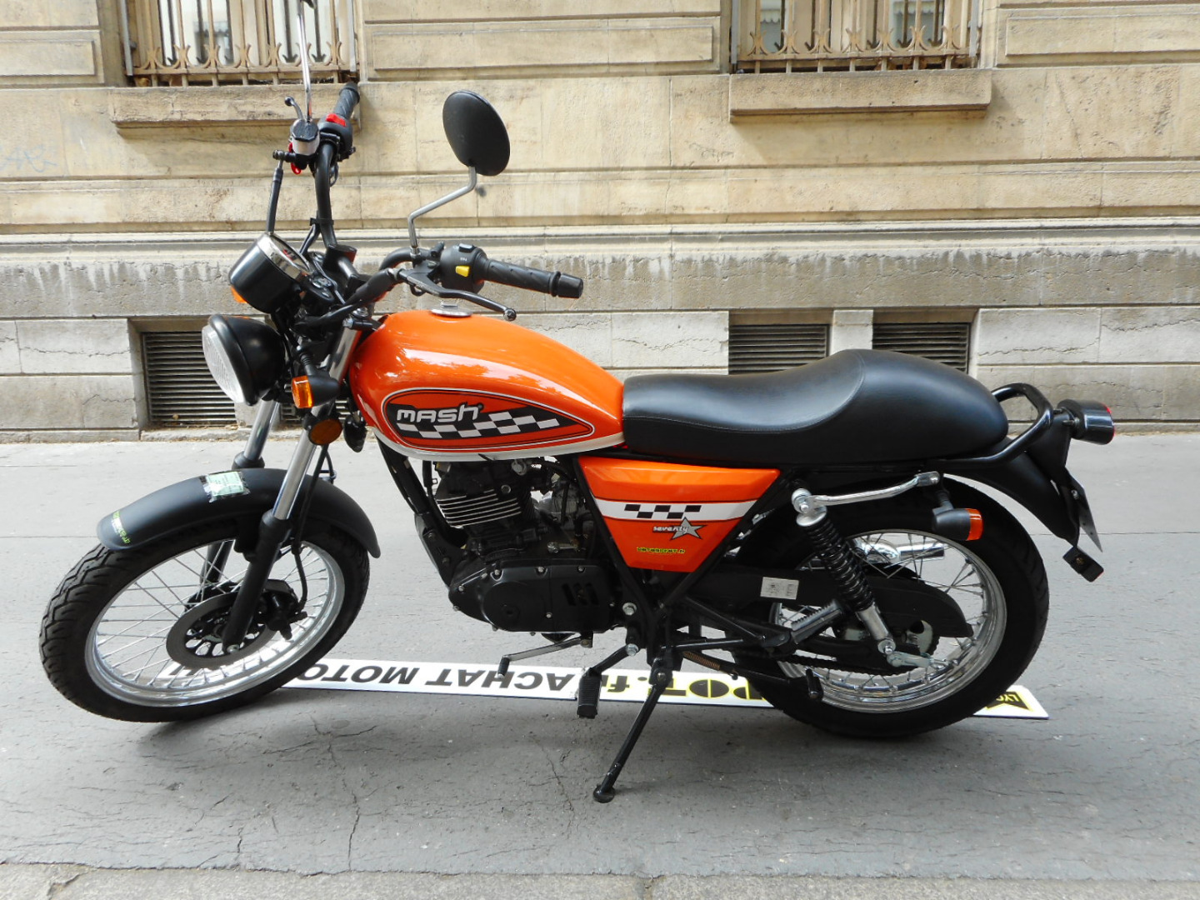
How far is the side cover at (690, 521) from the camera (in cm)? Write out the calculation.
Opposite edges: (578, 459), (779, 473)
Real size ≈ 34.3 cm
Apparent size = sqrt((779 - 578)^2 + (473 - 459)^2) = 201 px
Focal length ≈ 870 px
Distance from the camera = focal length * real size / apparent size = 870 * 34.3 / 201 = 148.5 cm
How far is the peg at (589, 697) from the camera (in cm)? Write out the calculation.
Opposite edges: (590, 671), (583, 718)
Real size ≈ 8.2 cm
Apparent size = sqrt((590 - 583)^2 + (718 - 671)^2) = 48 px
Distance from the camera = focal length * real size / apparent size = 870 * 8.2 / 48 = 148.6 cm
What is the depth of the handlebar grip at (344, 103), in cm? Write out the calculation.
Opposite edges: (355, 83), (340, 116)
Real size ≈ 6.7 cm
Apparent size = sqrt((355 - 340)^2 + (116 - 83)^2) = 36 px
Distance from the camera = focal length * real size / apparent size = 870 * 6.7 / 36 = 161.9 cm
